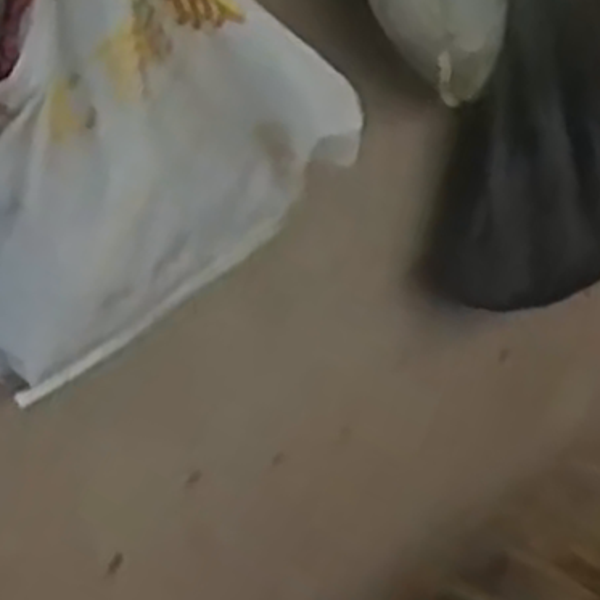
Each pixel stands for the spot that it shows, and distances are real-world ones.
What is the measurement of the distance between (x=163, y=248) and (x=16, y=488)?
23.6 cm

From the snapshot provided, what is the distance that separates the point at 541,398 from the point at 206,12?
0.885m

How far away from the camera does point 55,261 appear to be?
895mm

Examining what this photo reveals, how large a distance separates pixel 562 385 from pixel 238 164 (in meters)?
0.837

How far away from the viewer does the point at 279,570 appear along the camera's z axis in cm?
132.2

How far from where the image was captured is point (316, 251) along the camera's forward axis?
4.122 feet

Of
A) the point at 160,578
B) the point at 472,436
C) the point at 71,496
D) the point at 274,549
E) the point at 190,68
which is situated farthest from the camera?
the point at 472,436

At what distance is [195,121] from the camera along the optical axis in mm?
959

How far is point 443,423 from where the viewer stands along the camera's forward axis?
148.5 cm

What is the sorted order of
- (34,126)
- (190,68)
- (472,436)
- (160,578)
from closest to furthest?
(34,126) → (190,68) → (160,578) → (472,436)

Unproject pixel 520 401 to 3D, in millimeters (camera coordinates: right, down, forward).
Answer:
(281, 129, 1632)

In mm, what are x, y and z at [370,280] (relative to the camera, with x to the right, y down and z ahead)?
(74, -21, 1329)

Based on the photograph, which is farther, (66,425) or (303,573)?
(303,573)

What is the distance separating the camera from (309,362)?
1290 mm

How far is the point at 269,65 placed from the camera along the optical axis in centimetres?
101.0

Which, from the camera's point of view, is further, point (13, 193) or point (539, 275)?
point (539, 275)

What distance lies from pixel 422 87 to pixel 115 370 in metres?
0.454

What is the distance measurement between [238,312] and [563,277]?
41.4 centimetres

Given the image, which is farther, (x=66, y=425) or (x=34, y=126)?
(x=66, y=425)

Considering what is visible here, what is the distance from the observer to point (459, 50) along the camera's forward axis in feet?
3.627

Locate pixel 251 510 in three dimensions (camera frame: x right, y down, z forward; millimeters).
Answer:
(-49, 211, 1268)

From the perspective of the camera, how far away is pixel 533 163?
1346mm

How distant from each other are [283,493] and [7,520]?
14.30 inches
